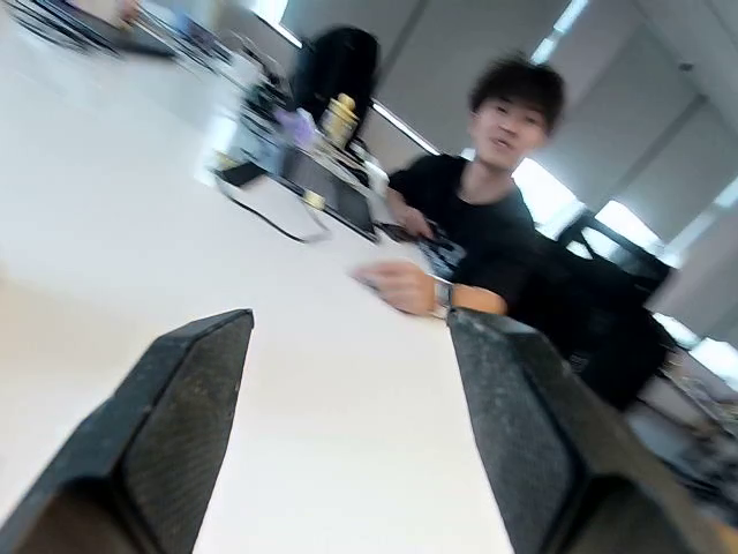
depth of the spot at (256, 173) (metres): 0.53
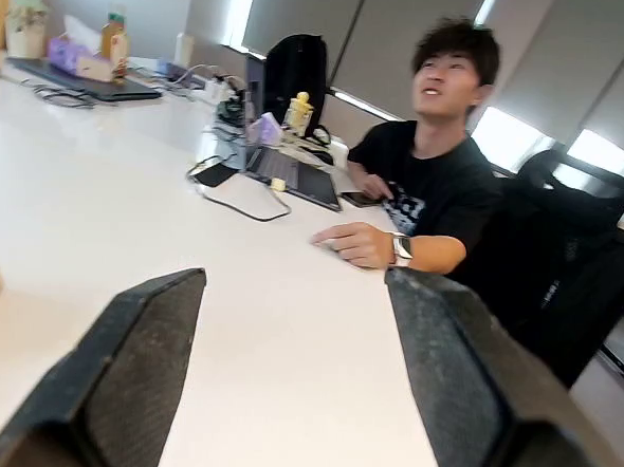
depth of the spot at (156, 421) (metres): 0.07
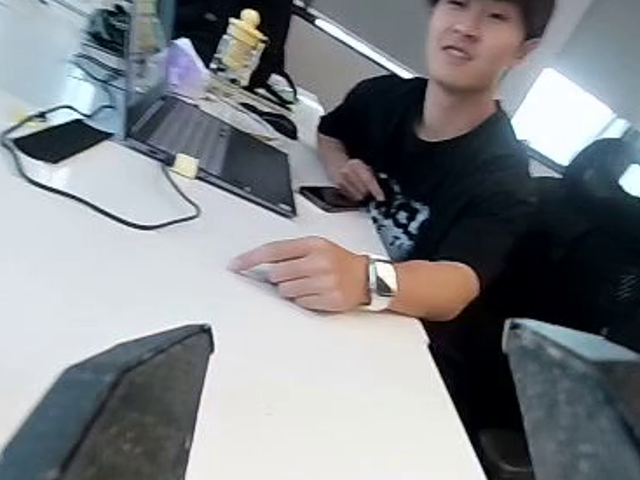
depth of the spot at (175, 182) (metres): 0.56
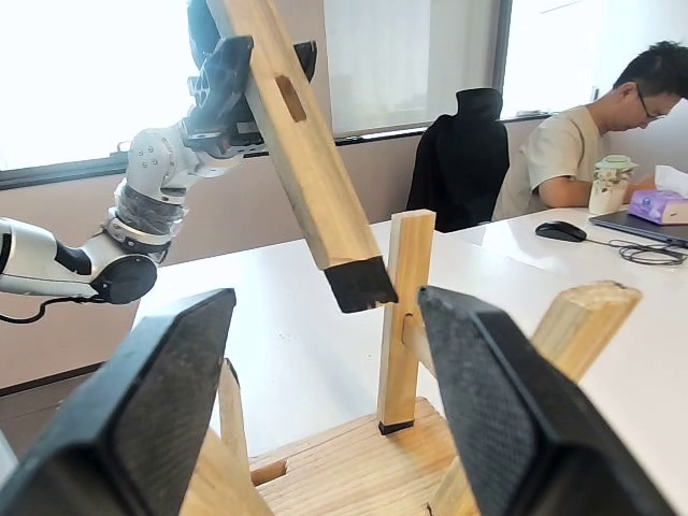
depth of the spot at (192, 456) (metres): 0.08
